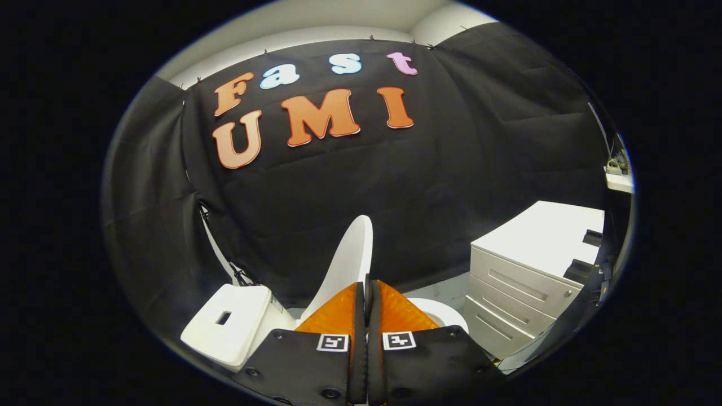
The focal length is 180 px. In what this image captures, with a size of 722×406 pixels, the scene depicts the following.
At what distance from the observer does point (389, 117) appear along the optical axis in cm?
100.3

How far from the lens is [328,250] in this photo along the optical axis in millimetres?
1139

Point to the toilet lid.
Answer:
(351, 257)

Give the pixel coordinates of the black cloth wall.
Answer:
(450, 170)

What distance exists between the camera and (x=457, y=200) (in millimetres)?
1196

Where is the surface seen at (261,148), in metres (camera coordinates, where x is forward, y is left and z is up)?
(0.915, 0.624, 0.423)

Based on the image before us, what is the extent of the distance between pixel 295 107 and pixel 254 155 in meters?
0.41

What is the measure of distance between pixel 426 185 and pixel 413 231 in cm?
35.9

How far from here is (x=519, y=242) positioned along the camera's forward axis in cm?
40.4

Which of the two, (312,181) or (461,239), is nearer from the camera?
(312,181)

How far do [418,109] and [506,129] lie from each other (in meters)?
0.68

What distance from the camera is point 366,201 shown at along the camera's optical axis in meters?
1.09

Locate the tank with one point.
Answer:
[232, 321]

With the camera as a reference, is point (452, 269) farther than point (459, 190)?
Yes

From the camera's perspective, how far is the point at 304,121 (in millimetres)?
918

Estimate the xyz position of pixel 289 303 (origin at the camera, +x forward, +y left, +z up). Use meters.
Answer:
(1.280, 0.654, -0.903)

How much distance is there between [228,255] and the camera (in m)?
1.07

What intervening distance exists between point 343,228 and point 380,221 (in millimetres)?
234

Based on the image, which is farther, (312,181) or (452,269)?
(452,269)

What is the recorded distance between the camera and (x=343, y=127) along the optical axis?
0.97 meters

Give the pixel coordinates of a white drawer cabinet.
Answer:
(530, 270)

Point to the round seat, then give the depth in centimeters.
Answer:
(440, 313), 45.4 centimeters
